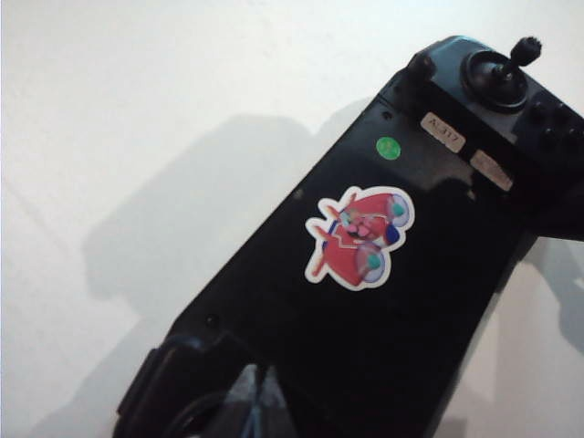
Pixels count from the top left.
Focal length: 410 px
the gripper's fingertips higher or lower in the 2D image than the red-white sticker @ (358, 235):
Lower.
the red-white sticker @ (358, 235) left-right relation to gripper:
Right.
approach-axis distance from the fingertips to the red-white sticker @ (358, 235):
2.2 inches.
